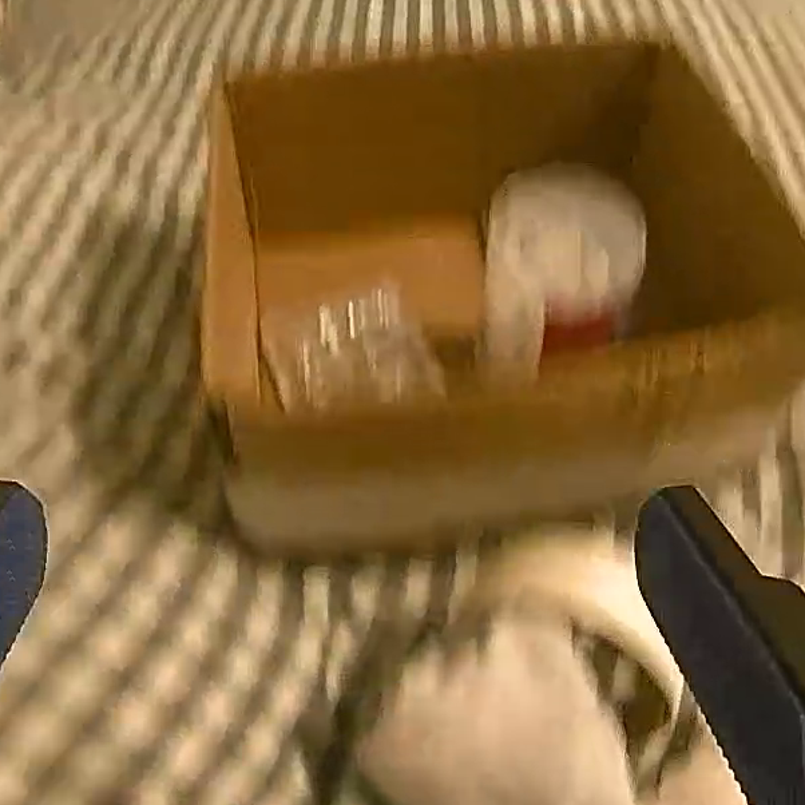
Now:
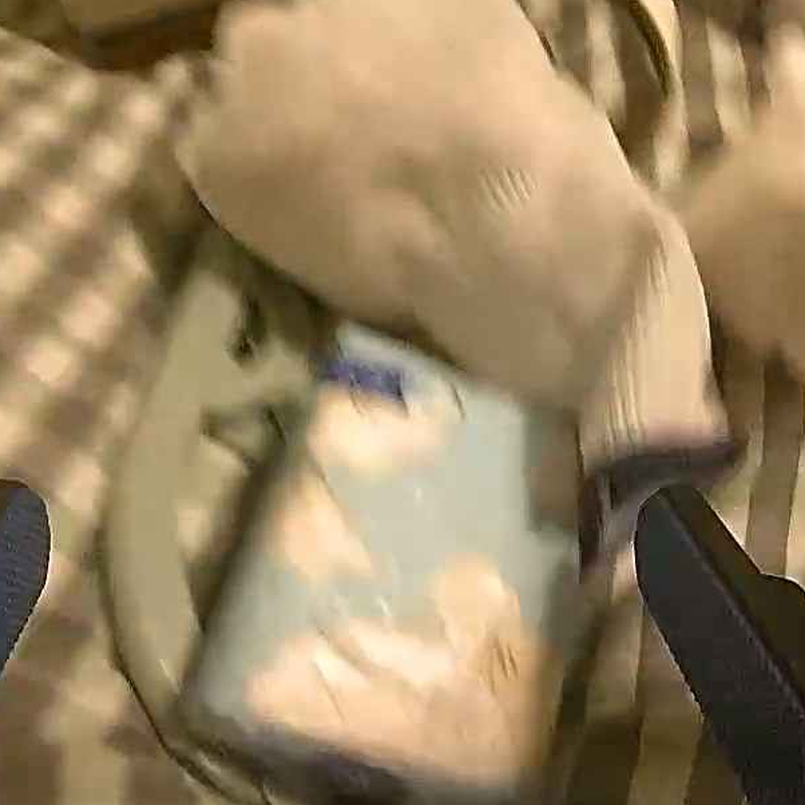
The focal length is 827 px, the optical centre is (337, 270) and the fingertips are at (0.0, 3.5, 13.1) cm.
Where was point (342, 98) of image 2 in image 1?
[466, 752]
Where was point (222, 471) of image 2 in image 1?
out of view
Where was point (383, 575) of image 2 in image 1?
out of view
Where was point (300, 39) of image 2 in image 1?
[448, 704]
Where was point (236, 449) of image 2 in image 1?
out of view
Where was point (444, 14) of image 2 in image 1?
[543, 700]
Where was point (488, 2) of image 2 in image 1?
[572, 693]
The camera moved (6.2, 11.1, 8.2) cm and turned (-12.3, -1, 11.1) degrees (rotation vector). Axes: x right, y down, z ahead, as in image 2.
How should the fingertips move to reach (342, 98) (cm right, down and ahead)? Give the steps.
Same point in image 1: (466, 752)
Lens distortion: too large to triangulate
Estimated depth ≈ 14.5 cm
Right of the camera = (x − centre x) × depth / focal length = (342 − 337) × 14.5 / 827 = 0.1 cm
Down from the camera = (y − centre y) × depth / focal length = (98 − 270) × 14.5 / 827 = -3.0 cm
Offset = (right, down, depth) − fingertips = (0.1, -3.0, 14.5) − (0.0, 3.5, 13.1) = (0.1, -6.5, 1.4) cm
Is that point where the fingertips would close? no
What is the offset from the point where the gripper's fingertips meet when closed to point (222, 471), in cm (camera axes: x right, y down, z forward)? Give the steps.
Same point in image 1: out of view, so can't triangulate
Estimated depth ≈ 14.4 cm
Right of the camera = (x − centre x) × depth / focal length = (222 − 337) × 14.4 / 827 = -2.0 cm
Down from the camera = (y − centre y) × depth / focal length = (471 − 270) × 14.4 / 827 = 3.5 cm
Offset = (right, down, depth) − fingertips = (-2.0, 3.5, 14.4) − (0.0, 3.5, 13.1) = (-2.0, 0.0, 1.3) cm
Is that point where the fingertips would close? maybe
